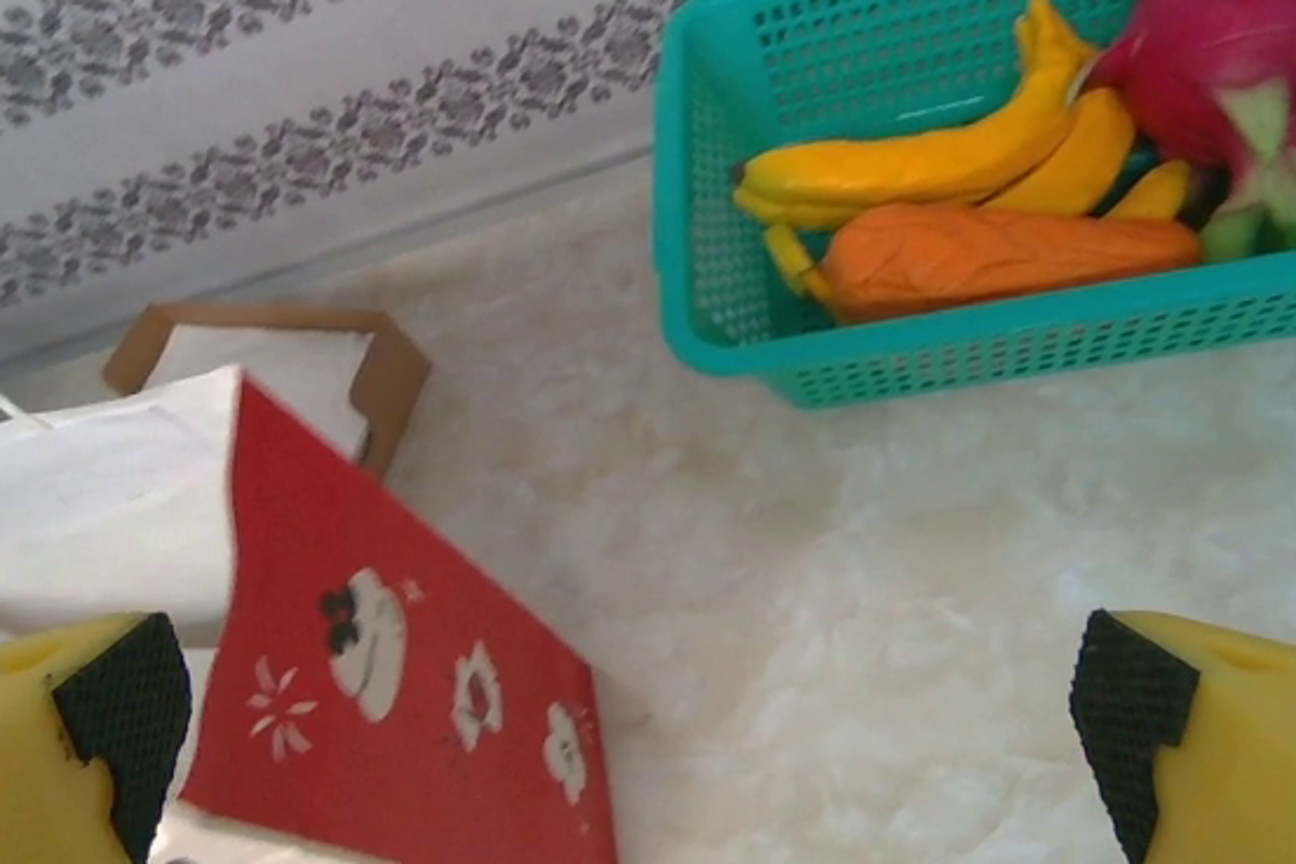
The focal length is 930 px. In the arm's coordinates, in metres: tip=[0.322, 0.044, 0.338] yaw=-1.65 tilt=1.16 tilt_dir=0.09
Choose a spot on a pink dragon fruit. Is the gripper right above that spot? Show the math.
Pink dragon fruit: pixel (1250, 45)
Spot straight below the gripper: below the image
Offset right in the image ≈ 0.204 m
Offset up in the image ≈ 0.307 m
Image right, in the arm's axes = (cos(yaw), sin(yaw)) = (cos(-1.65), sin(-1.65)) = (-0.079, -0.997)
Image up, in the arm's axes = (-sin(yaw), cos(yaw)) = (0.997, -0.079)
Move = offset right × image right + offset up × image up = 0.204 × (-0.079, -0.997) + 0.307 × (0.997, -0.079) = (0.290, -0.228) m
Goal = tip + move = (0.322, 0.044) + (0.290, -0.228) = (0.612, -0.184) m
Length of the move = √(0.290² + (-0.228)²) = 0.369 m
Lined up (within 0.02 m)? 0.369 ≥ 0.02, so no
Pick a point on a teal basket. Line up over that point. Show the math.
Teal basket: pixel (933, 348)
Spot straight below the gripper: below the image
Offset right in the image ≈ 0.045 m
Offset up in the image ≈ 0.205 m
Image right, in the arm's axes = (cos(yaw), sin(yaw)) = (cos(-1.65), sin(-1.65)) = (-0.079, -0.997)
Image up, in the arm's axes = (-sin(yaw), cos(yaw)) = (0.997, -0.079)
Move = offset right × image right + offset up × image up = 0.045 × (-0.079, -0.997) + 0.205 × (0.997, -0.079) = (0.201, -0.061) m
Goal = tip + move = (0.322, 0.044) + (0.201, -0.061) = (0.523, -0.017) m
Length of the move = √(0.201² + (-0.061)²) = 0.210 m
Lined up already (within 0.02 m)? 0.210 ≥ 0.02, so no
